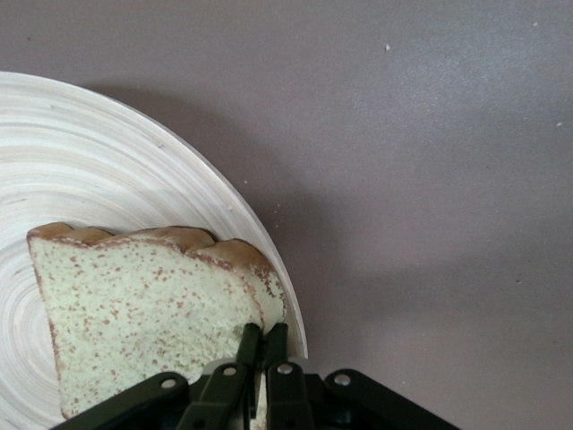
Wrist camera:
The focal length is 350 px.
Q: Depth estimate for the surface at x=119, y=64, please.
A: Approx. 19.4 centimeters
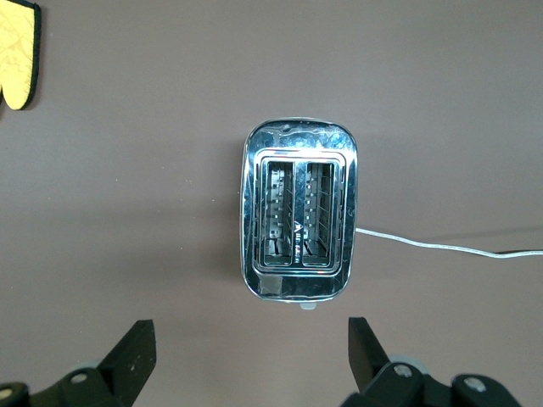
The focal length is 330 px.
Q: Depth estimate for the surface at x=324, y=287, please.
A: Approx. 44.8 centimeters
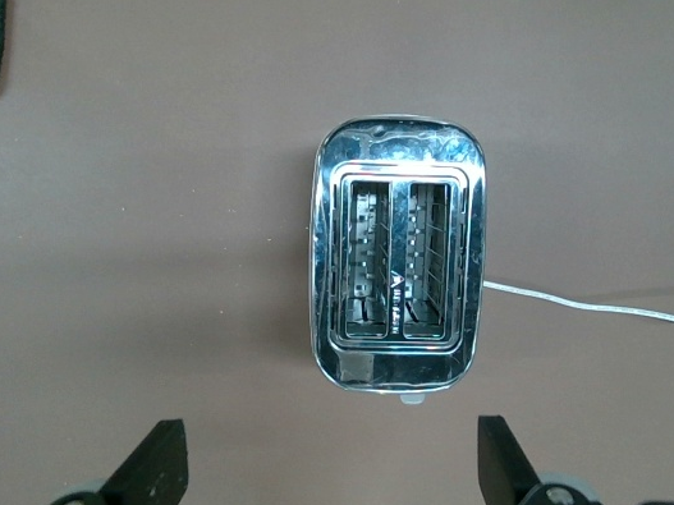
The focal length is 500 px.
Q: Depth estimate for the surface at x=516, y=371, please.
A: Approx. 63.2 centimeters
